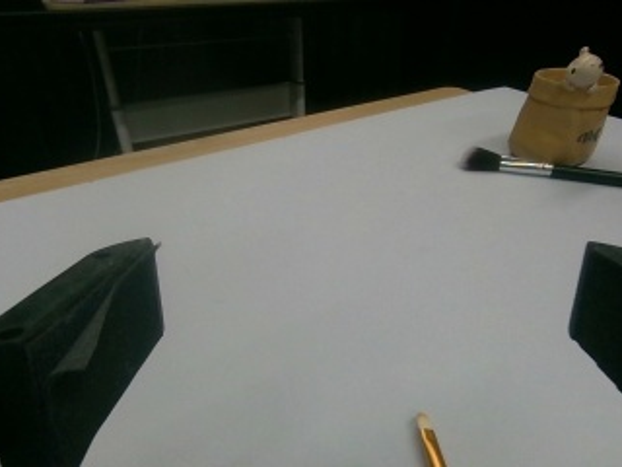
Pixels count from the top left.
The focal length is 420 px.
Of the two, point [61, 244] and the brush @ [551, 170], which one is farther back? The brush @ [551, 170].
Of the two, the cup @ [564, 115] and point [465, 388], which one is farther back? The cup @ [564, 115].
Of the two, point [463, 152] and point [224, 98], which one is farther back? Point [224, 98].
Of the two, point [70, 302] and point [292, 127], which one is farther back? Point [292, 127].
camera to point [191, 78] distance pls ~1691 mm.
